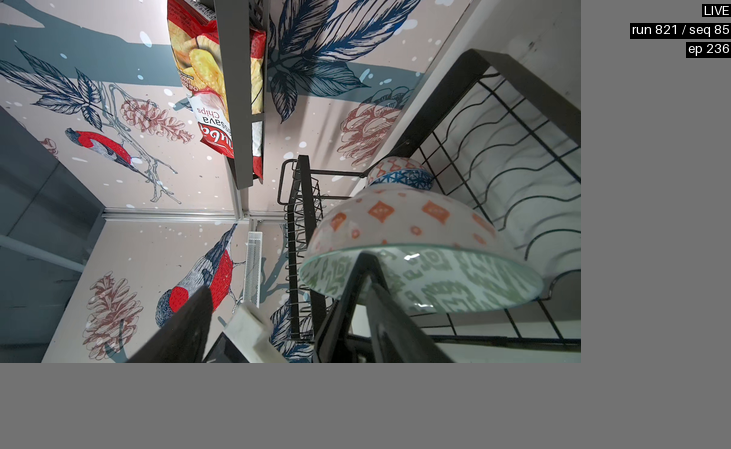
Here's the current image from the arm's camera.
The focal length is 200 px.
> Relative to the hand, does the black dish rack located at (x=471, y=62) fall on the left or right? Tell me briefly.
From what I can see, right.
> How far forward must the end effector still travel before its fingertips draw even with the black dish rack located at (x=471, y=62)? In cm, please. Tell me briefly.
Around 24.0 centimetres forward.
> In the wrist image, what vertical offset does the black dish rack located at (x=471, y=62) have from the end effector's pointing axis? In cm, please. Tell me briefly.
Estimate: 9.6 centimetres up.
